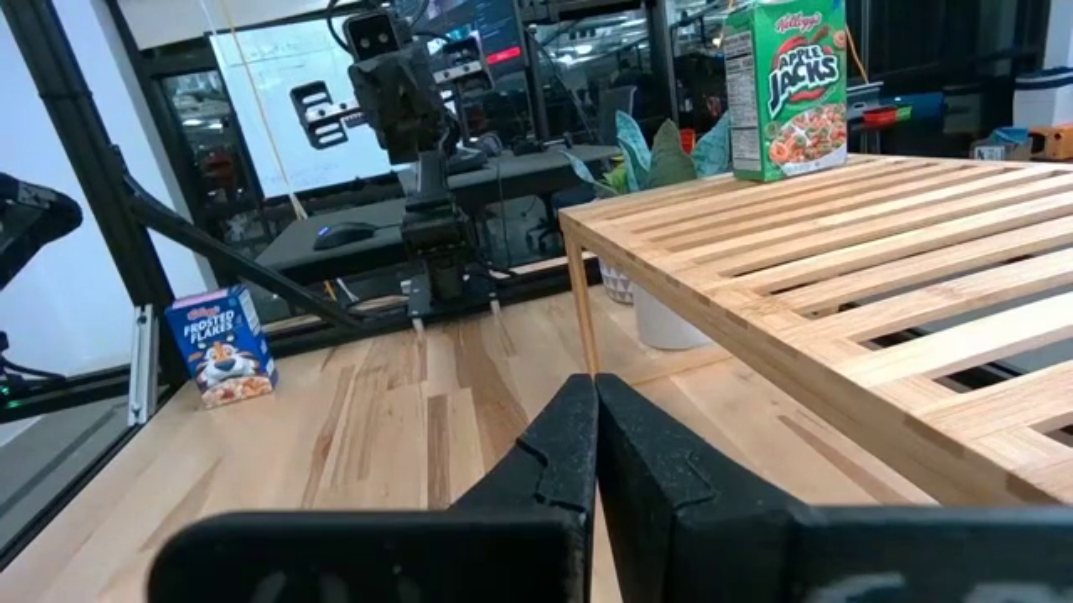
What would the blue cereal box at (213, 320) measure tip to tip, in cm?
12.4
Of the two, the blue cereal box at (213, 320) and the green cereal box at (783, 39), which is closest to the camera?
green cereal box
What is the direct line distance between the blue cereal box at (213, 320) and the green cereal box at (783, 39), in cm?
60.1
